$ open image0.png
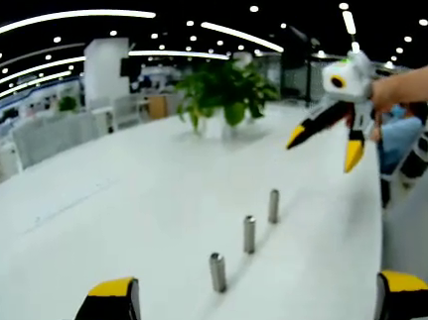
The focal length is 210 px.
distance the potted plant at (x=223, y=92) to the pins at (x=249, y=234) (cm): 54
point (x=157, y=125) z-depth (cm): 114
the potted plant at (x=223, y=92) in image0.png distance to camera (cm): 68
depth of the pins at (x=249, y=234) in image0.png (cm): 25
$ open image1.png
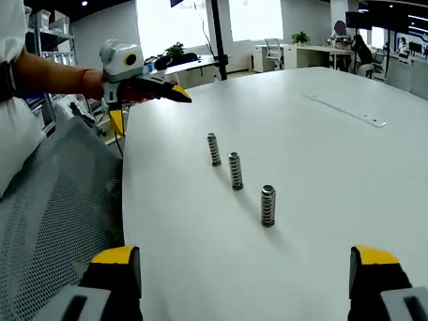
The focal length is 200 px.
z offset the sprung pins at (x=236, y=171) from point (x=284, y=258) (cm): 8
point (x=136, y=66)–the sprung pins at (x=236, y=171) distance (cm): 26
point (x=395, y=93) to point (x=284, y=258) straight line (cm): 92
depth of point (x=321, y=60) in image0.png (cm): 461
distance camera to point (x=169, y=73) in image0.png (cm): 565
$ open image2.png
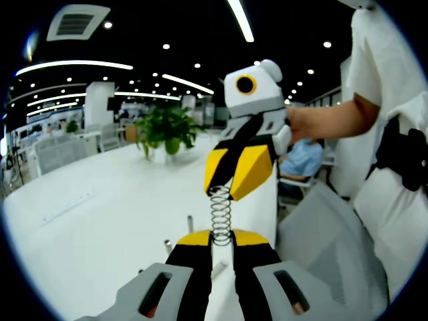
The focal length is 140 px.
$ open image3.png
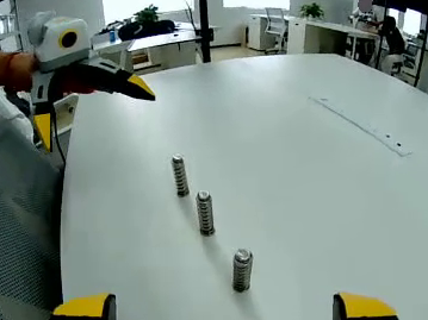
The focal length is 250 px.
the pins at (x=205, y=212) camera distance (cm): 26
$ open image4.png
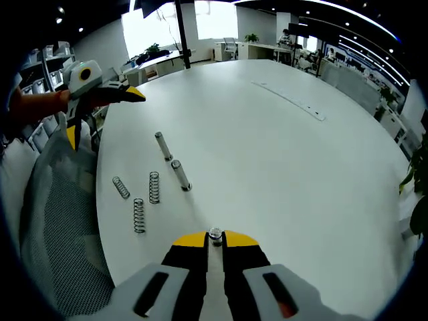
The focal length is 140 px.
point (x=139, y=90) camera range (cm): 54
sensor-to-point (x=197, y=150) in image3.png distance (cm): 42
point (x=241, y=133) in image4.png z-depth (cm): 28
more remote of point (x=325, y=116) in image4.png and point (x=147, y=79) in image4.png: point (x=147, y=79) in image4.png
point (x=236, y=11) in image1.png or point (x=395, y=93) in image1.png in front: point (x=395, y=93) in image1.png
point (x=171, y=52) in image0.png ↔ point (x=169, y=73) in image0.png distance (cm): 66
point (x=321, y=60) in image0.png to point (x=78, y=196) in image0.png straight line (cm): 586
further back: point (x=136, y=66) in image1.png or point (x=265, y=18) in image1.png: point (x=265, y=18) in image1.png
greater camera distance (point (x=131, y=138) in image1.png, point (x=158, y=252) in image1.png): point (x=131, y=138) in image1.png
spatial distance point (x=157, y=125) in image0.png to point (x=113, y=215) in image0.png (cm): 84
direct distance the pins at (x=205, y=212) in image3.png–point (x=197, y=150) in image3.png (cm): 18
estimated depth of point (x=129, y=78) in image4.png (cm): 178
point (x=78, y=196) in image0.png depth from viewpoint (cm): 43
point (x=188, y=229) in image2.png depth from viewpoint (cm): 27
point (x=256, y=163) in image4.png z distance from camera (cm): 23
